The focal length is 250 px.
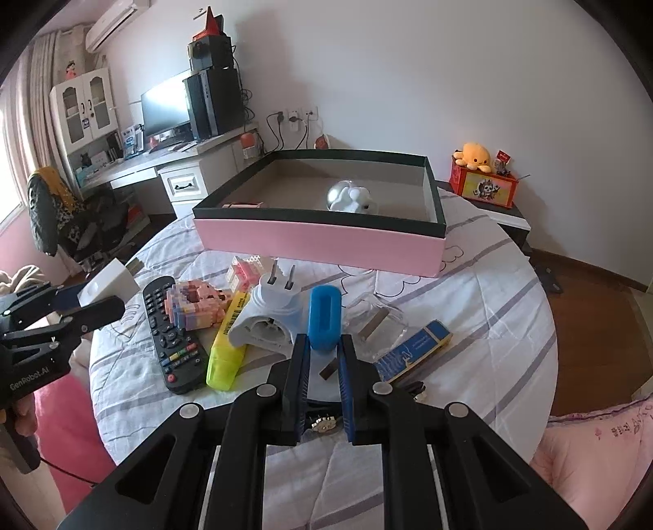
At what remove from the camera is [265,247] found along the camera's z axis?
10.56 inches

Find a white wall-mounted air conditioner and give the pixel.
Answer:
[116, 18]

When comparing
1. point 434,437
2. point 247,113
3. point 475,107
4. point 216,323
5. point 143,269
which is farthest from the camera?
point 247,113

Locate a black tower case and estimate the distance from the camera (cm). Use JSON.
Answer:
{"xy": [212, 102], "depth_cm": 88.4}

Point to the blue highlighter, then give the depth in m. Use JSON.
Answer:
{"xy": [324, 318], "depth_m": 0.115}

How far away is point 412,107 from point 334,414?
1.33 meters

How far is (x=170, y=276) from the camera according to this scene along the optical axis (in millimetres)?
249

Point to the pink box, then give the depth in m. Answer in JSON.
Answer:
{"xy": [318, 241], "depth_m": 0.241}

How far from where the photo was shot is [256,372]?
17.2 cm

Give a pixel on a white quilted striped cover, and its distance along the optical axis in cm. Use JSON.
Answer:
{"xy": [489, 285], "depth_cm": 21.1}

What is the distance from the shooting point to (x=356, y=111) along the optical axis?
106.4 centimetres

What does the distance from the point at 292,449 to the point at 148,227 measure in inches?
98.25

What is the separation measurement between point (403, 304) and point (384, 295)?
0.75 inches

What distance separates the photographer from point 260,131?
1.25 meters

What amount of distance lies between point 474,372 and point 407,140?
1274 millimetres

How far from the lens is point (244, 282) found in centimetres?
20.5

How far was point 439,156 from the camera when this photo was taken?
3.615 feet

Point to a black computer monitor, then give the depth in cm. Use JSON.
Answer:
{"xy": [163, 108], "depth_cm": 107.5}

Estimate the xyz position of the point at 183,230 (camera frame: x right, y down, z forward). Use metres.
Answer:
(-0.208, -0.074, 0.338)

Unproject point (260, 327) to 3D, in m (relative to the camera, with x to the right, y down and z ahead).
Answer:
(-0.043, 0.035, 0.177)

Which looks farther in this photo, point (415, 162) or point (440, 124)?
point (440, 124)

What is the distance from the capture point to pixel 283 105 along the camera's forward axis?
3.681ft

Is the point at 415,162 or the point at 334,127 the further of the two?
the point at 334,127
